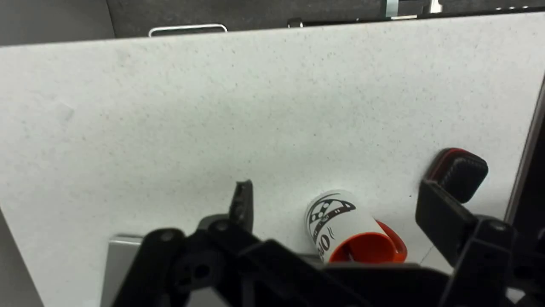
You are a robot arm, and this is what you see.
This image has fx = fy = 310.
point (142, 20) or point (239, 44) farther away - Point (142, 20)
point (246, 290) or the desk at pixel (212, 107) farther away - The desk at pixel (212, 107)
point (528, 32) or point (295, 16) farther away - Point (295, 16)
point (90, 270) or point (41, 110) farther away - Point (90, 270)
